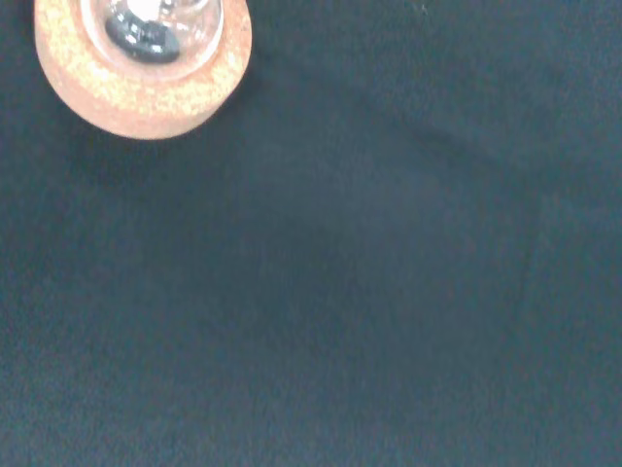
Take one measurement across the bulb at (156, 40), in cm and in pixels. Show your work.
Physical size: about 4.5 cm
Opposite edges: (91, 40), (219, 40)
Apparent size = 219 - 91 = 128 px
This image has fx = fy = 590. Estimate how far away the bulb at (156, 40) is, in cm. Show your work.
Distance from the camera = focal length * physical size / apparent size = 590 * 4.5 / 128 = 20.7 cm
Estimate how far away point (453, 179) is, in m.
0.310
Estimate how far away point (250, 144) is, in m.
0.265
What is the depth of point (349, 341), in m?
0.274
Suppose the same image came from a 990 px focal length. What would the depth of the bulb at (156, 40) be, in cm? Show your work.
Distance from the camera = focal length * physical size / apparent size = 990 * 4.5 / 128 = 34.8 cm
